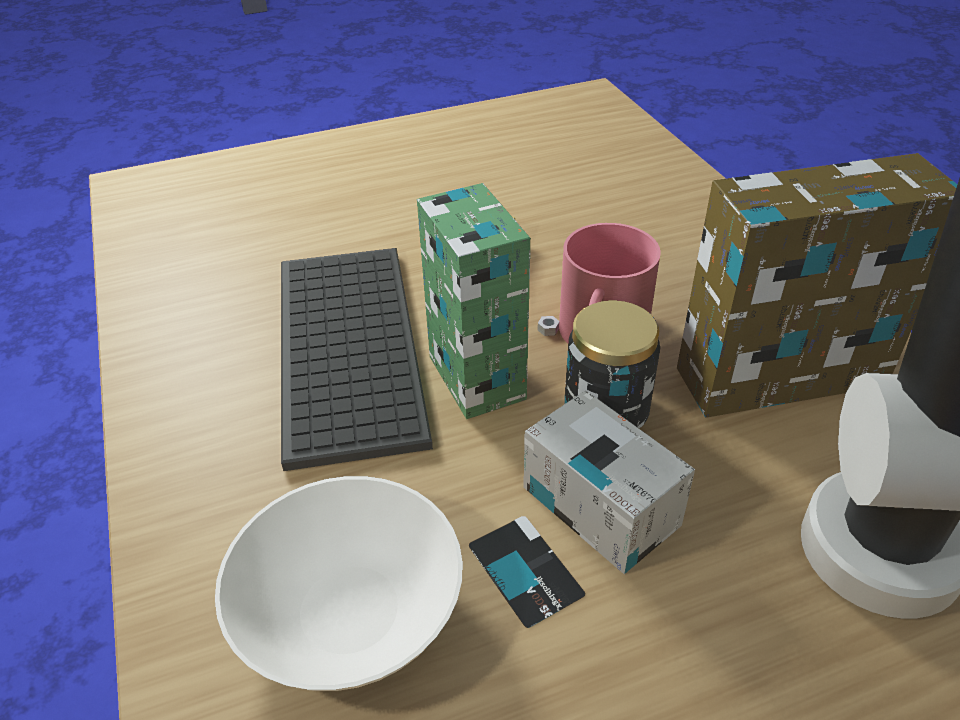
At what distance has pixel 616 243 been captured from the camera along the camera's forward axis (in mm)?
824

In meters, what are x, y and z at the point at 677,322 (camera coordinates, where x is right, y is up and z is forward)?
(0.204, 0.039, 0.849)

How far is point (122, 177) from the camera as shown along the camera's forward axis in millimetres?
1093

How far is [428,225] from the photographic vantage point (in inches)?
26.93

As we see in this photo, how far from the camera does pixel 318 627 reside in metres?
0.597

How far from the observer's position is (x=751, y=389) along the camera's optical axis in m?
0.735

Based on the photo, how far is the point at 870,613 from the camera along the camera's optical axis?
1.971ft

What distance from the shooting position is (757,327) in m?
0.683

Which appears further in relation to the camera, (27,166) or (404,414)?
(27,166)

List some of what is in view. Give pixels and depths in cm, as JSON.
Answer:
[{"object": "keyboard", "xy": [348, 362], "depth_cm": 79.3}]

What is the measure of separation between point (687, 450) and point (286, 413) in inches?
14.11

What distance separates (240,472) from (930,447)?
528 mm

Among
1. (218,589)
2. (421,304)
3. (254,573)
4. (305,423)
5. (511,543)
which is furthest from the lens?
(421,304)

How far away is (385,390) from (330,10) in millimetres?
3100

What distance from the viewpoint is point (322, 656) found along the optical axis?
0.579 m

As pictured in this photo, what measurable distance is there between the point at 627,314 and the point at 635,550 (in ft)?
0.657

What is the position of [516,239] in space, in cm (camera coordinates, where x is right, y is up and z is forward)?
(2.9, 9.4, 64.6)

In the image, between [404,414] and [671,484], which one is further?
[404,414]
